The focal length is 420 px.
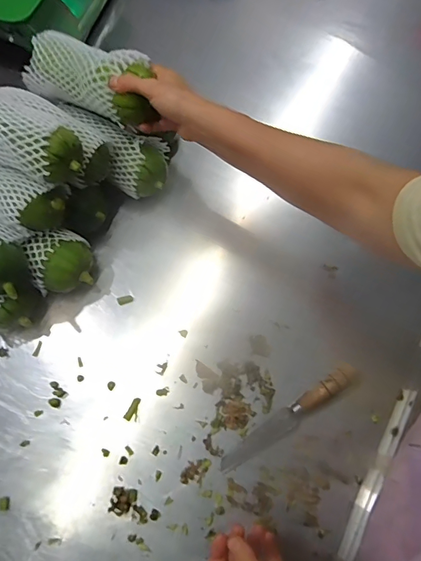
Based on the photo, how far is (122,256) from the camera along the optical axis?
1.998 feet

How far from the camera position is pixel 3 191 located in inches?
19.83

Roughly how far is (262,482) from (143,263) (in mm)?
327

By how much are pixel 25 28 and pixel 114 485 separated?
2.209ft

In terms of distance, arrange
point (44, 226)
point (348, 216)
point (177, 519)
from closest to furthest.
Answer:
point (348, 216) < point (177, 519) < point (44, 226)

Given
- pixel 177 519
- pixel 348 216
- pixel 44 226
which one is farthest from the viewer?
pixel 44 226

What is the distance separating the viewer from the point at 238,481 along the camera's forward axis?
0.502m

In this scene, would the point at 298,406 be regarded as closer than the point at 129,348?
Yes

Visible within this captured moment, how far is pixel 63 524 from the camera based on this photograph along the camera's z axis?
1.628 ft

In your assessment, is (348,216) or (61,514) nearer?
(348,216)

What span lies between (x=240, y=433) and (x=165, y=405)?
10.0 centimetres

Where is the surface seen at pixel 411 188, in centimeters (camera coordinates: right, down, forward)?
(16.3, -7.5, 34.0)

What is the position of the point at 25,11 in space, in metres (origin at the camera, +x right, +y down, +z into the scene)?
(-0.276, -0.402, 0.625)

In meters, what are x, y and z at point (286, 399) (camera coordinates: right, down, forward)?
(0.096, 0.150, 0.527)

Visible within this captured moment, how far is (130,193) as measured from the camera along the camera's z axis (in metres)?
0.600

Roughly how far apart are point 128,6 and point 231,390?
2.768 feet

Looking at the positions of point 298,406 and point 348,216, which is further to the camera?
point 298,406

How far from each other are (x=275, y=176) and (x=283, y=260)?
0.519 feet

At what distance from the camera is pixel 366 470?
0.496 m

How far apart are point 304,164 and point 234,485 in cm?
37.9

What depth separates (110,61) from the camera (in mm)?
502

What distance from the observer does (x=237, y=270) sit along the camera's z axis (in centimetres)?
58.9

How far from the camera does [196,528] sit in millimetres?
487
